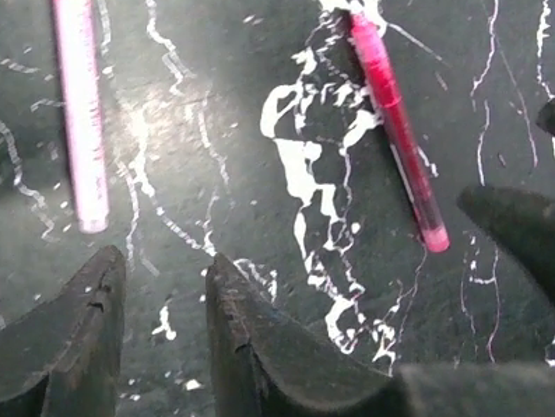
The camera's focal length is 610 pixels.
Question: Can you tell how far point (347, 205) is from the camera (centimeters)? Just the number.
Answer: 26.5

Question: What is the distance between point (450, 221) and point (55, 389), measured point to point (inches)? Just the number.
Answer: 9.8

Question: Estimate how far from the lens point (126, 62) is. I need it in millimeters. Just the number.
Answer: 203

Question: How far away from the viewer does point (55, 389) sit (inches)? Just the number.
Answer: 2.6

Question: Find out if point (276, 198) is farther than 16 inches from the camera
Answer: no

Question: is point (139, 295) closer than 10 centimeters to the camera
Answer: no

